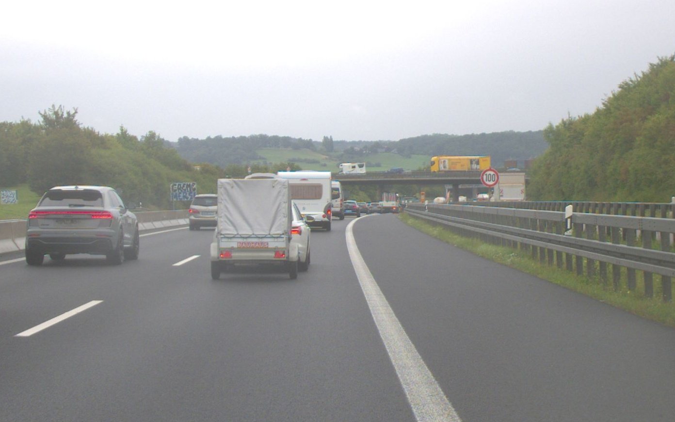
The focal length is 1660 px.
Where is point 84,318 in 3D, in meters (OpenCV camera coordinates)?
(-3.03, 1.28, 19.91)

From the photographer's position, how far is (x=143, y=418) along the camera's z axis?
1135cm

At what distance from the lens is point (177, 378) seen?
45.1ft

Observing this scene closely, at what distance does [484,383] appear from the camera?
13.3 meters

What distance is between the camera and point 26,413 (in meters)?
11.3

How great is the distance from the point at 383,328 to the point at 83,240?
16.8m

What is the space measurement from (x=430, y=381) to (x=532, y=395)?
1.11 m

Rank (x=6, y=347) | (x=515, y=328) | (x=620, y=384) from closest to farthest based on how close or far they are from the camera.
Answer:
(x=620, y=384), (x=6, y=347), (x=515, y=328)

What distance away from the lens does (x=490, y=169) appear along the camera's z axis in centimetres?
6563

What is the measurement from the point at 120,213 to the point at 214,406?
76.0 ft

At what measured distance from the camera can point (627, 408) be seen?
469 inches

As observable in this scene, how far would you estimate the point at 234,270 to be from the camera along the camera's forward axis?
29.5m

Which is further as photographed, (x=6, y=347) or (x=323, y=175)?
(x=323, y=175)

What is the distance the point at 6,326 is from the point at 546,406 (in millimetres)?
8589

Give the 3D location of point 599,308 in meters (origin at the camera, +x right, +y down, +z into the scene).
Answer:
(3.47, 1.29, 22.10)

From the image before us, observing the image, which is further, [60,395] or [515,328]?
[515,328]

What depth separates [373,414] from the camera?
11341 mm

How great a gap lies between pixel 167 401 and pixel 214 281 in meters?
16.1

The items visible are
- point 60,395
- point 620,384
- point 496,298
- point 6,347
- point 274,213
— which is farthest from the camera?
point 274,213

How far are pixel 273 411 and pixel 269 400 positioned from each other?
100 cm

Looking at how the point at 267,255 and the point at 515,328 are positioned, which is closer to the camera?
the point at 515,328

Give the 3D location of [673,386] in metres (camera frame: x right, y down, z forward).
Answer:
(2.67, 1.39, 13.23)

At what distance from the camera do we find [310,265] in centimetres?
2928
